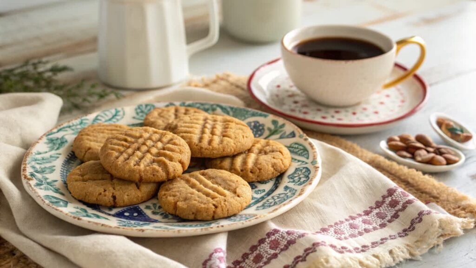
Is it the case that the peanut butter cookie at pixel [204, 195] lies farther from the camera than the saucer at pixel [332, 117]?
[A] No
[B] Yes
A

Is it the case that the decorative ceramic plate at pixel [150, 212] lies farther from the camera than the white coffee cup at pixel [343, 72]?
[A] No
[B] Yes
A

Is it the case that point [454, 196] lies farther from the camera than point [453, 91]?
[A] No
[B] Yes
A

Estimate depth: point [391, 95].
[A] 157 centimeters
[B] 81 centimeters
B

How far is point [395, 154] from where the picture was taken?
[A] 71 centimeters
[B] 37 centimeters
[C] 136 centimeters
A

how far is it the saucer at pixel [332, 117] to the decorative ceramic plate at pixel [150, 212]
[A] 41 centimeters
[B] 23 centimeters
B

